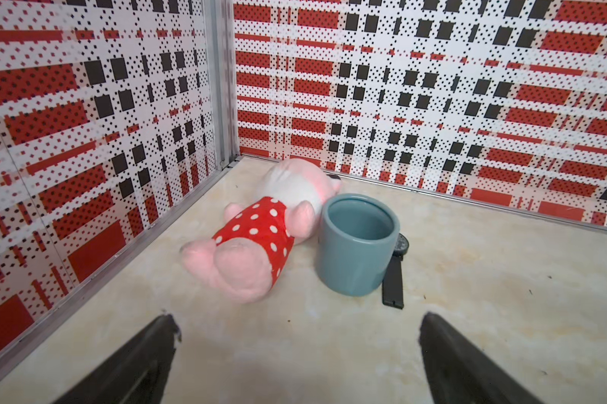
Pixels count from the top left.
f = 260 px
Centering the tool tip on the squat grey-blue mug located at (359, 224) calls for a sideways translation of 7 cm to the right.
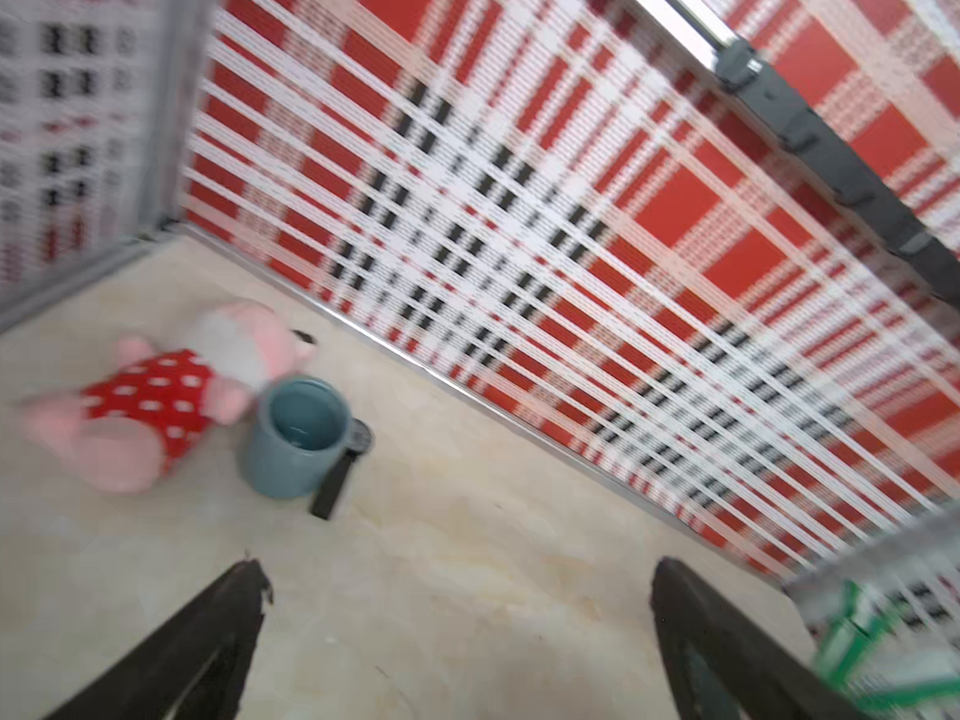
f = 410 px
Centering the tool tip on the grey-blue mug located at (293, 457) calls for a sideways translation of 12 cm to the left.
